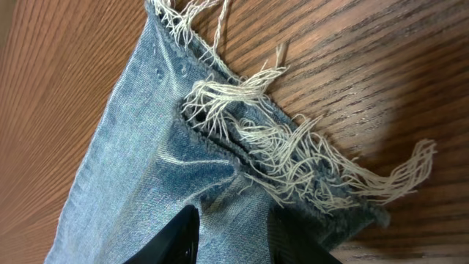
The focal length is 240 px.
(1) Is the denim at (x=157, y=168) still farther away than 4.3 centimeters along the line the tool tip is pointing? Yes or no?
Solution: No.
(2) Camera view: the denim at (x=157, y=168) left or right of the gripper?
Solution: Left.
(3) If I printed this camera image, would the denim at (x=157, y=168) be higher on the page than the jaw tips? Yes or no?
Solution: Yes.
